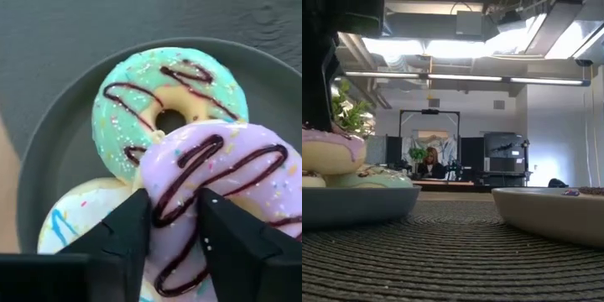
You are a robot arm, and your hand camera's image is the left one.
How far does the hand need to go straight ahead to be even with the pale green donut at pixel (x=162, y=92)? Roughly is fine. 2 in ahead.
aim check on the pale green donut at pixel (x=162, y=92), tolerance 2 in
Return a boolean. True
